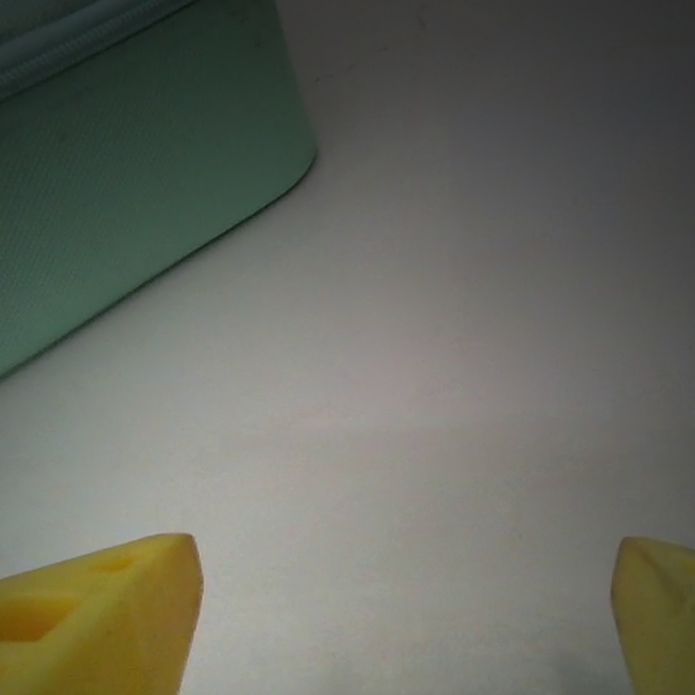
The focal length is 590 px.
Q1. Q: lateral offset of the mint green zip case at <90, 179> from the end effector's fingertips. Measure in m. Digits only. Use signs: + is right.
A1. -0.094

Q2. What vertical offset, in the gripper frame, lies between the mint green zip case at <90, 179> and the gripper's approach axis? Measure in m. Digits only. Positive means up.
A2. 0.042

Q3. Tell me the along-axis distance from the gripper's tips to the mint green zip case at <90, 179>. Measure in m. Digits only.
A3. 0.108

